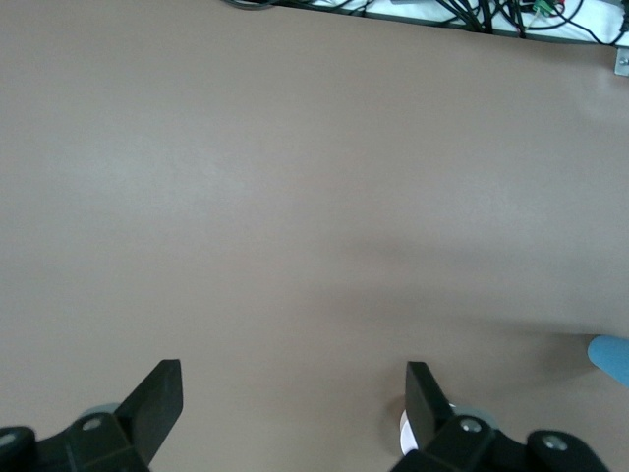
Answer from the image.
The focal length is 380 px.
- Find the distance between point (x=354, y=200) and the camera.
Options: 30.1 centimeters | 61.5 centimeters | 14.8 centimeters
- 61.5 centimeters
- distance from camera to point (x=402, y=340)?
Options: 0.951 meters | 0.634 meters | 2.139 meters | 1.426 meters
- 0.634 meters
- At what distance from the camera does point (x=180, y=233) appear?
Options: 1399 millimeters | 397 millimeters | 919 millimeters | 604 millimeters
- 604 millimeters
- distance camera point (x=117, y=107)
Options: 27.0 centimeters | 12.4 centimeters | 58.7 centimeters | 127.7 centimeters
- 58.7 centimeters
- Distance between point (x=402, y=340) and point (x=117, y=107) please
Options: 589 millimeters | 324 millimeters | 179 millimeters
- 589 millimeters
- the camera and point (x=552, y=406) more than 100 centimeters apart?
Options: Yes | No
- No
